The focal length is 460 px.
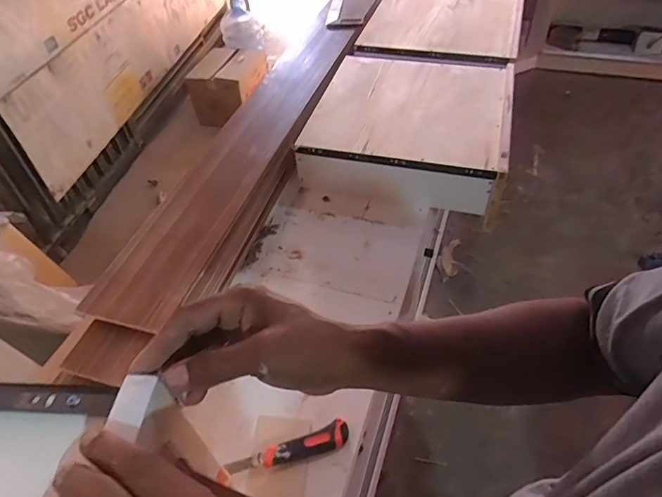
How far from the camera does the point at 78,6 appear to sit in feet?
7.470

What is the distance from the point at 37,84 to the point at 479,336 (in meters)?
2.345

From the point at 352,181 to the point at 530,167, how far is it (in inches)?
69.19

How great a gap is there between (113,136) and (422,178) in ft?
7.056

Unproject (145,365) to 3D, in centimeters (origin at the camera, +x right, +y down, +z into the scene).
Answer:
(-12.5, 7.8, 30.8)

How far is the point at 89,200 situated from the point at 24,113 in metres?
0.591

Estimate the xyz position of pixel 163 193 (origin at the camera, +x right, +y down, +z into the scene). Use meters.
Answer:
(-0.934, -0.308, 2.548)

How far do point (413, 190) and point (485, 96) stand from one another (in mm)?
323

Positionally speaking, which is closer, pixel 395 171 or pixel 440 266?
pixel 395 171

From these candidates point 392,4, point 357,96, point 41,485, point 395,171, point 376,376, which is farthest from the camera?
point 392,4

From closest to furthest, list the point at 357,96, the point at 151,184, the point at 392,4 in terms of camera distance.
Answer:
1. the point at 357,96
2. the point at 392,4
3. the point at 151,184

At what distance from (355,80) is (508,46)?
20.56 inches

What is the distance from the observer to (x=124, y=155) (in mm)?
2663

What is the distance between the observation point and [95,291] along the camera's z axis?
0.820 meters

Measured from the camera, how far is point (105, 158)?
252.8cm

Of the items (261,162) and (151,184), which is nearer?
(261,162)

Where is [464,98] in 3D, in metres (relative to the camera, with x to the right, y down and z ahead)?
(0.332, -0.371, 1.133)

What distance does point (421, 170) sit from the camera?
100.9cm

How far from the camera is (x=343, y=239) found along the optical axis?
102.1 centimetres

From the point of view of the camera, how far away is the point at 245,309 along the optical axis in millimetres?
313

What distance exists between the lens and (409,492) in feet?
4.616

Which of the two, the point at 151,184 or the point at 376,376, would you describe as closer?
the point at 376,376

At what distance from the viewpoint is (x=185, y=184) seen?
1034mm
